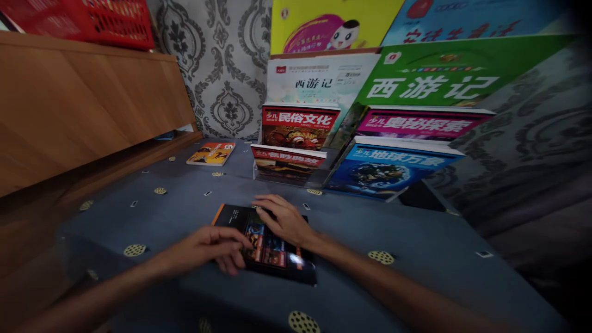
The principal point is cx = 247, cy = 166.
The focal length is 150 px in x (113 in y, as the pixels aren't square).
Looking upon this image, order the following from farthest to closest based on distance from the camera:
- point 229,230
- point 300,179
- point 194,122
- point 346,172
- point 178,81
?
point 194,122, point 178,81, point 300,179, point 346,172, point 229,230

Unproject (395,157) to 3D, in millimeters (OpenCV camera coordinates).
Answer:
(280, -22, 275)

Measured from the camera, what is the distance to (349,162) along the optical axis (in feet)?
1.039

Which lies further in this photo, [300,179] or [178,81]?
[178,81]

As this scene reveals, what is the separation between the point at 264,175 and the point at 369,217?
0.924 feet

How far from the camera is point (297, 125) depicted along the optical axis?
12.41 inches

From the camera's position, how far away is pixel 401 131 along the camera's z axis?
0.269 metres

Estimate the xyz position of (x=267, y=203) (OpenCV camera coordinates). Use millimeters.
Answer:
(42, 99, 290)

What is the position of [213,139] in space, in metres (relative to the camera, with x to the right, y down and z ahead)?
(-0.180, -0.196, 0.803)

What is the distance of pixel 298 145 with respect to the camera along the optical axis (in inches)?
14.19

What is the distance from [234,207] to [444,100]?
0.472 metres

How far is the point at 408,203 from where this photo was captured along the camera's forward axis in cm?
37.1

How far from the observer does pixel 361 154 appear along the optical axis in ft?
0.953

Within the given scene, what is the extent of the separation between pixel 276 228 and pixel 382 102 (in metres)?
0.362

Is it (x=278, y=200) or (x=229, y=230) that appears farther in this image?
(x=278, y=200)

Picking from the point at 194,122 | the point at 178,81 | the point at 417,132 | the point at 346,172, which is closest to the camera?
the point at 417,132

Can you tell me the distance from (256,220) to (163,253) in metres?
0.186

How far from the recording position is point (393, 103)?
10.52 inches

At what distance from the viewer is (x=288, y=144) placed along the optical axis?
0.367 m

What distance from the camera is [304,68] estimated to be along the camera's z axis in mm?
255

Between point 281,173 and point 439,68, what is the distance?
1.158 ft

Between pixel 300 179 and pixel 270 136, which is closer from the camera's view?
pixel 270 136

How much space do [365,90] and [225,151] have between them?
47.5 centimetres
